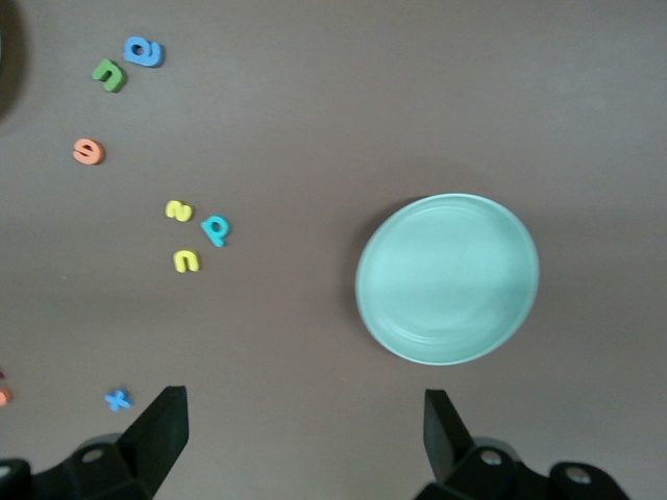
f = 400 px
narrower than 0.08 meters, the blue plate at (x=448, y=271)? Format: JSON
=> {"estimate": false}
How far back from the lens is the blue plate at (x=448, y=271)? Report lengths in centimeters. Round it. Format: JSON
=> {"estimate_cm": 46}
